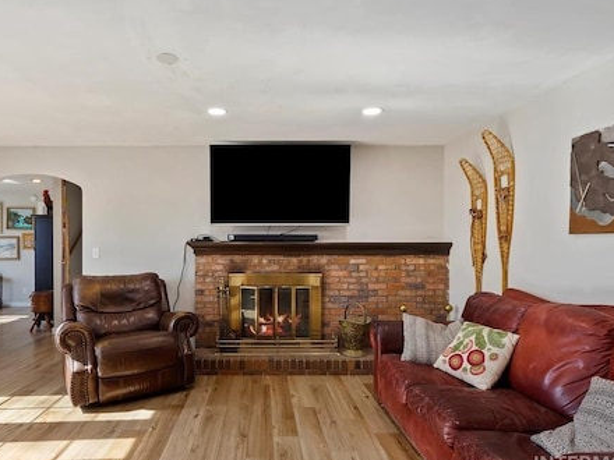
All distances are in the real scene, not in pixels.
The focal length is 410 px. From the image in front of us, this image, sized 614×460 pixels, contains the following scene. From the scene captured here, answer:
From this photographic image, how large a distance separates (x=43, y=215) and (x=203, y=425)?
5.38 metres

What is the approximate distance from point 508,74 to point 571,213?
0.95 metres

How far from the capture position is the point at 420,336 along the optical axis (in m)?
2.96

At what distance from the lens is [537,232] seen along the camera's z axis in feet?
10.2

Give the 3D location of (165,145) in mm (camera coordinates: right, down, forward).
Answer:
(-1554, -916, 4331)

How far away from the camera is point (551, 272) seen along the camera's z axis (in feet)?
9.75

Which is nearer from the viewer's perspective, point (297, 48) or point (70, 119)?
point (297, 48)

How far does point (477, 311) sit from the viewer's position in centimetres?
305

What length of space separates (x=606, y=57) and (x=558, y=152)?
0.59m

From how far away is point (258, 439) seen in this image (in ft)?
8.42

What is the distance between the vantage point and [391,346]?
10.2ft

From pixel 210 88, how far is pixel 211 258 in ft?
6.73

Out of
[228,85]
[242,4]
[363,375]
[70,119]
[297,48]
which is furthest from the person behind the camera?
[363,375]

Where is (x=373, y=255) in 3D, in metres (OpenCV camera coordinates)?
(0.69, 0.28, 4.51)

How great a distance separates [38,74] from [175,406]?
98.5 inches

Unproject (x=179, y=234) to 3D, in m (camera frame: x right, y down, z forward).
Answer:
(-1.41, 0.06, 4.36)

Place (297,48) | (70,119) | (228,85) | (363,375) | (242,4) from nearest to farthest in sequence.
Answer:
(242,4) → (297,48) → (228,85) → (70,119) → (363,375)

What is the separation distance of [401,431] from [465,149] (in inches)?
109

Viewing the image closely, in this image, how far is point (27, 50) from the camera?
2076 mm

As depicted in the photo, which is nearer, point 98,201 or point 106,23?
point 106,23

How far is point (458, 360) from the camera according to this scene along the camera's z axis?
104 inches

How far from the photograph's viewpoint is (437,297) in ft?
15.1

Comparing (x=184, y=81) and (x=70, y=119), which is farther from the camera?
(x=70, y=119)
